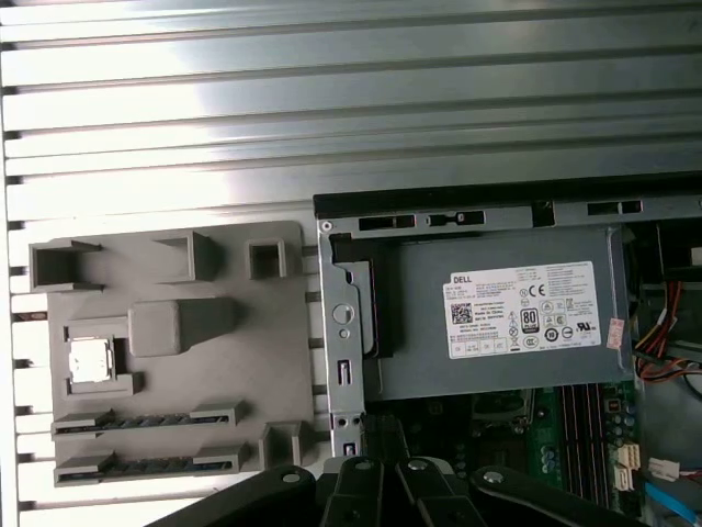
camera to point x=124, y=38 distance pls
381 mm

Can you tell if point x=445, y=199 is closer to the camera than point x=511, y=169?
yes

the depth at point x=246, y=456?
359 mm

